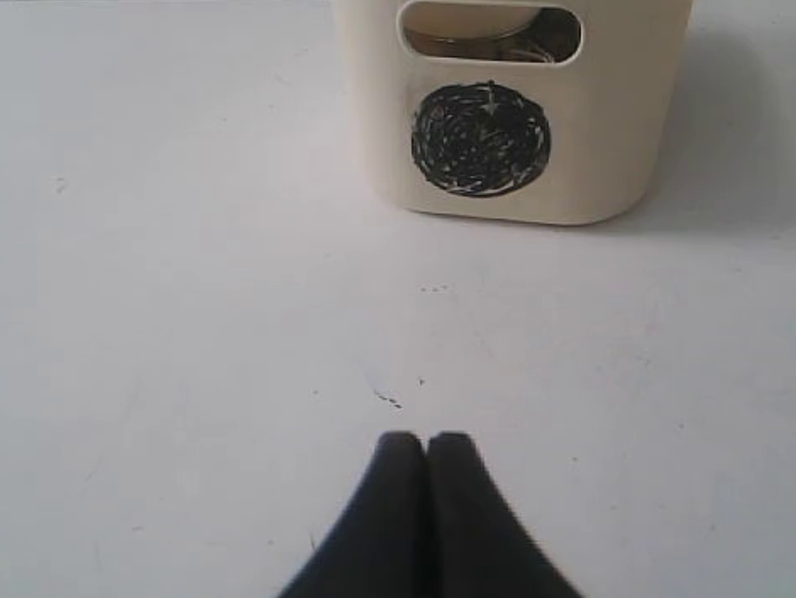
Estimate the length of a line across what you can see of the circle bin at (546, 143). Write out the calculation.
True span ≈ 15.1 cm
Edges: (344, 63), (678, 63)
Span in pixels = 678 − 344 = 334 px
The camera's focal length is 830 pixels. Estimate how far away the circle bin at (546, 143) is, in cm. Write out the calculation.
Depth = focal length × true span ÷ span in pixels = 830 × 15.1 ÷ 334 = 37.5 cm
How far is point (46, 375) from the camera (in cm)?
35.5
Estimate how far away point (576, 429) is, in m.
0.32
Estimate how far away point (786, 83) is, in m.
0.54
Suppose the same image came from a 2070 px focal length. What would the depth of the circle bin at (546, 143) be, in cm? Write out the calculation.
Depth = focal length × true span ÷ span in pixels = 2070 × 15.1 ÷ 334 = 93.6 cm
